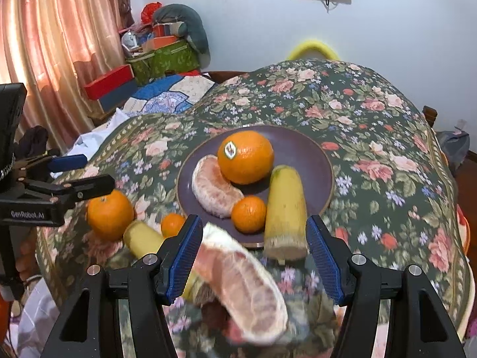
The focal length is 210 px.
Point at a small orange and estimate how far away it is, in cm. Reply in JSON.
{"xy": [248, 213], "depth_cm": 19.0}
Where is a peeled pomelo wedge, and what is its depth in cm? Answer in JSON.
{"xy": [213, 191], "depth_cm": 22.3}
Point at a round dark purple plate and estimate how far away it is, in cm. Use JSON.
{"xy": [294, 149], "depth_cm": 27.7}
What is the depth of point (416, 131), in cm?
36.3
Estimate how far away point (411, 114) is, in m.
0.397
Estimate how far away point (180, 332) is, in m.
0.126
